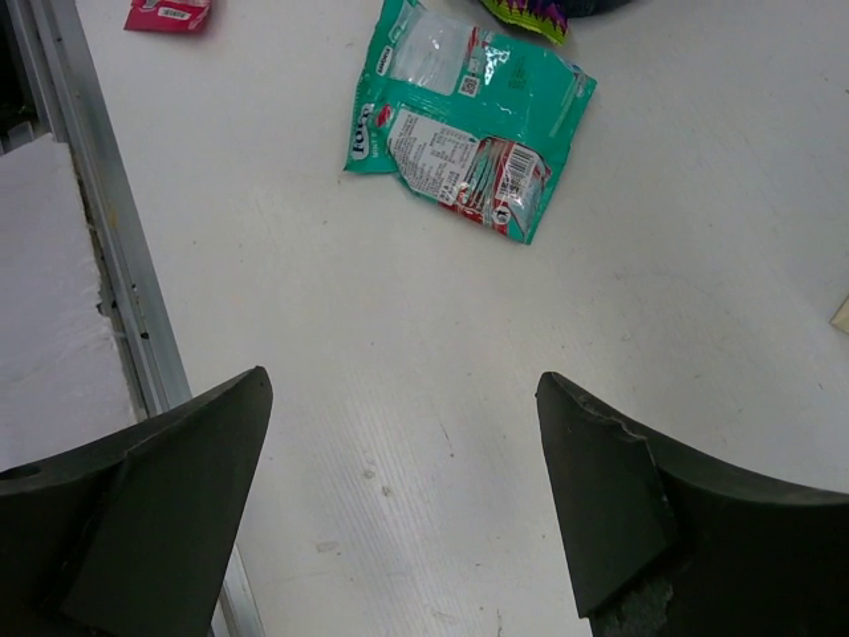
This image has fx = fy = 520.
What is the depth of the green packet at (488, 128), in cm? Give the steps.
Actual size ≈ 15.0 cm
Endpoints: (360, 78), (565, 158)
Size in pixels = √((565 − 360)² + (158 − 78)²) = 220 px
Depth = focal length × actual size / size in pixels = 520 × 15.0 / 220 = 35.5 cm
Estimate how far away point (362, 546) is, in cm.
32.8
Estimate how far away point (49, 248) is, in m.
0.41
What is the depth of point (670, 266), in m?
0.33
